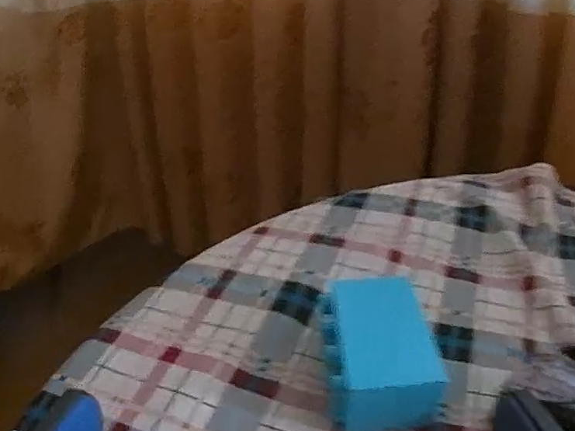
Measured side to side, is the blue block at x=385, y=366 larger than 77 mm?
a) Yes
b) No
Answer: b
depth from camera for the blue block at x=385, y=366
a) 390 mm
b) 261 mm
c) 116 mm
d) 174 mm
Answer: d
